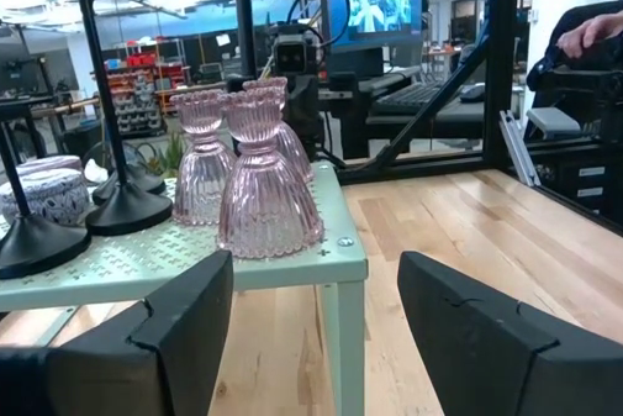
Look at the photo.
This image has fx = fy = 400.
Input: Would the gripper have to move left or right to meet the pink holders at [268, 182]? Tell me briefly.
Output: Left, no doubt.
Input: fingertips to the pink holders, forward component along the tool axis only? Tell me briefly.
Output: Estimated 14.0 centimeters.
